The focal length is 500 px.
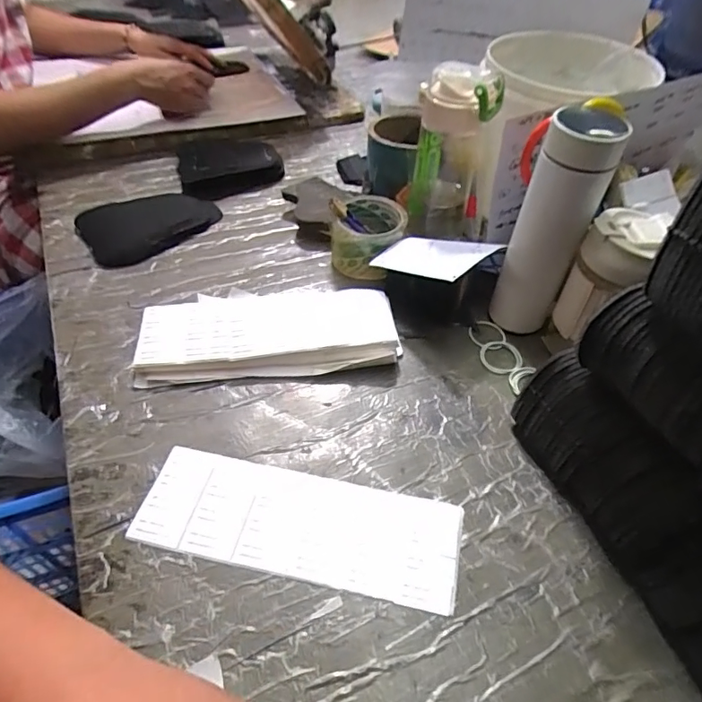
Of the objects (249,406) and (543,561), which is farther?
(249,406)

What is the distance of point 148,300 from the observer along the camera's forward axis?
56.9 centimetres

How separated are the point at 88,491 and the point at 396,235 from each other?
401mm

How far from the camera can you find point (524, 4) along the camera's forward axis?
0.655m

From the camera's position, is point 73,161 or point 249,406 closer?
point 249,406

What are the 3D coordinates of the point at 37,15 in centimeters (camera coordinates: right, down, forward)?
(-58.7, -62.9, 94.3)

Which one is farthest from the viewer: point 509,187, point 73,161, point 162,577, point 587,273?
point 73,161

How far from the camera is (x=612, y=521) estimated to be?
1.254ft

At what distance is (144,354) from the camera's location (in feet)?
1.613

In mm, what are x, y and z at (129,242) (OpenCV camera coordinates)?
(-273, -134, 623)

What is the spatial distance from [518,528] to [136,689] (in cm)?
28.9

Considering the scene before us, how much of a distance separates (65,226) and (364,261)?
38.4cm

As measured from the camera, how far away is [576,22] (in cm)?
66.0

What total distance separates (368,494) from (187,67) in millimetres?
655

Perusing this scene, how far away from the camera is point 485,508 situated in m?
0.419

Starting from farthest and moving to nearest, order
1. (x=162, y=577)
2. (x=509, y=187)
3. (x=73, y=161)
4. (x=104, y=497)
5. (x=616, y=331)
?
(x=73, y=161) → (x=509, y=187) → (x=104, y=497) → (x=162, y=577) → (x=616, y=331)

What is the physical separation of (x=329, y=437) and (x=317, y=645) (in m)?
0.167

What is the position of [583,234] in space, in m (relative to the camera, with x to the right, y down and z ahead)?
(0.221, -0.111, 0.466)

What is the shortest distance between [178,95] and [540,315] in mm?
622

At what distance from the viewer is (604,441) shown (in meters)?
0.372

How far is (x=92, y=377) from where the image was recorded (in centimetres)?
49.2

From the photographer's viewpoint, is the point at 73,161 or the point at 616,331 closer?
the point at 616,331

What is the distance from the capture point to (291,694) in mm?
329
